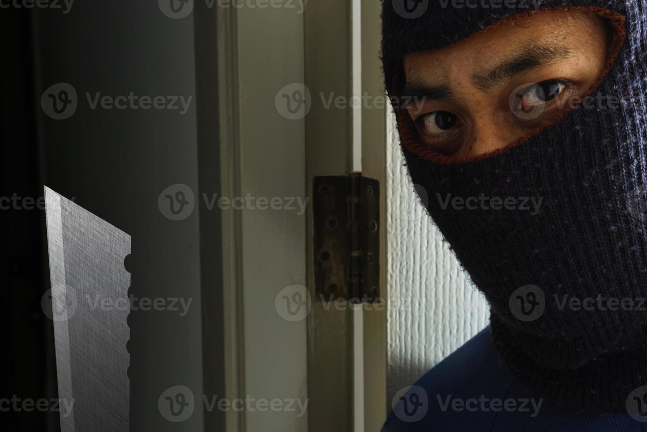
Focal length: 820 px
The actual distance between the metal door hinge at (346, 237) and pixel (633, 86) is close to 9.5 inches.
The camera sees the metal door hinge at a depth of 25.7 inches.
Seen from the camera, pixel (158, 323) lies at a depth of 26.8 inches.
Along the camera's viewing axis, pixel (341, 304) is 26.1 inches out.
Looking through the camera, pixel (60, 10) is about 30.0 inches away.
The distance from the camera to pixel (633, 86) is 21.4 inches.
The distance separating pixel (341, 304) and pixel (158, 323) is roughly 6.1 inches.
